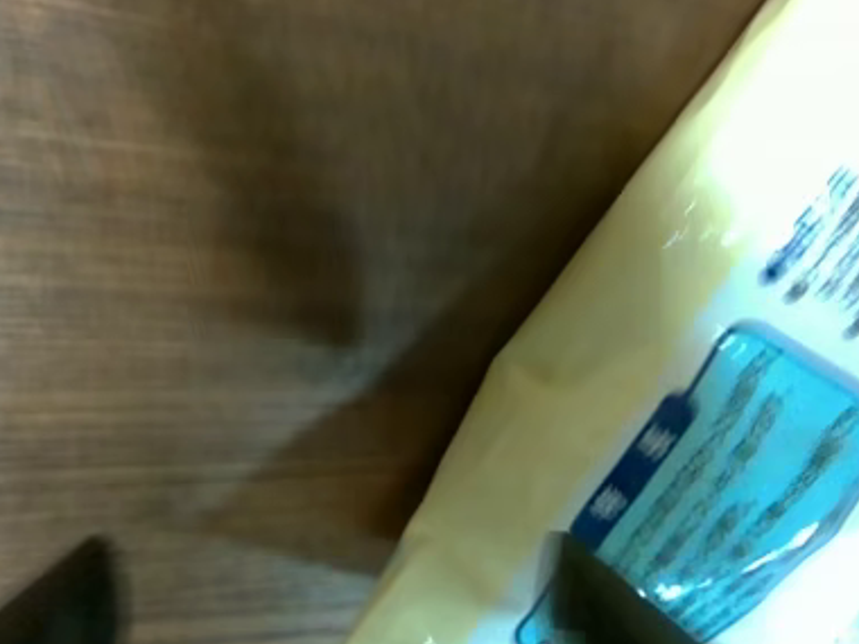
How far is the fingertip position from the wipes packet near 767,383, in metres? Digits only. 0.068
